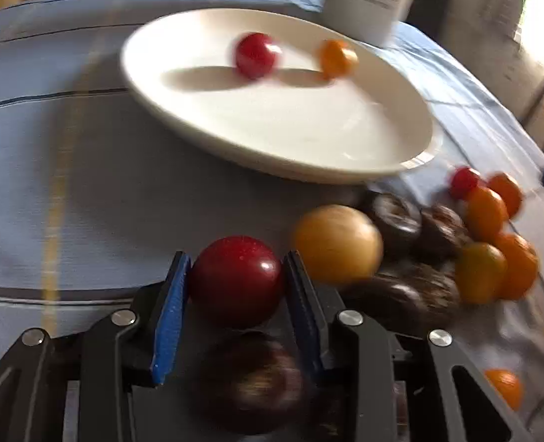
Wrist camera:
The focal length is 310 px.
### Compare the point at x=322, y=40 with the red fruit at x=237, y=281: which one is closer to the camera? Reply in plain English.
Looking at the point at x=322, y=40 and the red fruit at x=237, y=281, what sits nearer the lens is the red fruit at x=237, y=281.

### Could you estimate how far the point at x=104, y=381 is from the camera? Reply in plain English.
In this image, the depth of the point at x=104, y=381 is roughly 2.0 in.

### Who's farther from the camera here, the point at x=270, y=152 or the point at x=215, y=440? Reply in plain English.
Comparing how far the point at x=270, y=152 and the point at x=215, y=440 are from the camera, the farther is the point at x=270, y=152.

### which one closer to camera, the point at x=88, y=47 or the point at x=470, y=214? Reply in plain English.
Between the point at x=88, y=47 and the point at x=470, y=214, the lens is nearest to the point at x=470, y=214.

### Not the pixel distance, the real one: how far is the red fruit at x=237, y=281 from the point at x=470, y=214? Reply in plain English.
The distance from the red fruit at x=237, y=281 to the point at x=470, y=214 is 7.4 in.

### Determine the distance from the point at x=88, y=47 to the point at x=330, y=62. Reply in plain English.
Measured in 3D, the distance from the point at x=88, y=47 to the point at x=330, y=62 is 9.9 in.

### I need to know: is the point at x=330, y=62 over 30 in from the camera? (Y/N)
N.

